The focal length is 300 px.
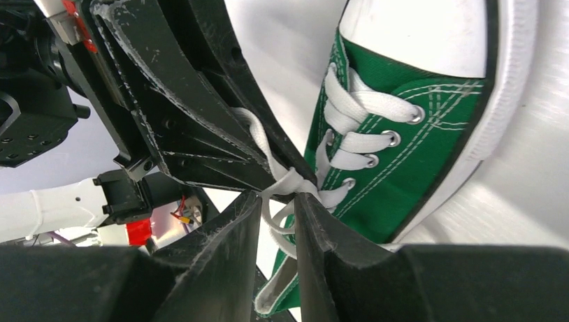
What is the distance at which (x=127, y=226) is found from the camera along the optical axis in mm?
979

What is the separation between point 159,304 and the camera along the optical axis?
4.1cm

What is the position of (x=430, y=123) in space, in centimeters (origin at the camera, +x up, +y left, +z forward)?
(1.7, -6.5, 13.4)

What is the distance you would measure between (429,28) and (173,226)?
76.9 cm

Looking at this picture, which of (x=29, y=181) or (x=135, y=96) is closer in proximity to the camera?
(x=135, y=96)

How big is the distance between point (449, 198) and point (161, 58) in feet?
0.533

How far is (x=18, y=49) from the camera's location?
17.1 cm

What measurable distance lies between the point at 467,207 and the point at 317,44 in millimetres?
144

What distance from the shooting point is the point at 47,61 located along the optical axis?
165 mm

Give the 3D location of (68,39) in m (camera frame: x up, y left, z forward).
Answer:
(0.048, 0.086, 0.117)

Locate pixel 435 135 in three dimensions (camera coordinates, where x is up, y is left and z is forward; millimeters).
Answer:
(11, -68, 136)

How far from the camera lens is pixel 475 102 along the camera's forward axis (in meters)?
0.122

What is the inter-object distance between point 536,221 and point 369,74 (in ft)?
0.344

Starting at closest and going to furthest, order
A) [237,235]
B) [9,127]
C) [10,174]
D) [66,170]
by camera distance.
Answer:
[237,235] → [9,127] → [10,174] → [66,170]

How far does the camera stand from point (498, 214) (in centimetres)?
15.4

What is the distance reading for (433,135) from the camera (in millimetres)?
136

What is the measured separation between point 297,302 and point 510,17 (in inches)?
8.51

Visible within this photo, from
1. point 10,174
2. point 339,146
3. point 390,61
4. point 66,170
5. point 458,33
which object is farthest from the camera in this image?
point 66,170

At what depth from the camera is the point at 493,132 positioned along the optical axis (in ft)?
0.428

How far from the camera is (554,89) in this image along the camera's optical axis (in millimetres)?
124

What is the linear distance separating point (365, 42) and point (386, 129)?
4.2 cm

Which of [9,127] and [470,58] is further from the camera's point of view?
[9,127]

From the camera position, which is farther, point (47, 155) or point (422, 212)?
point (47, 155)
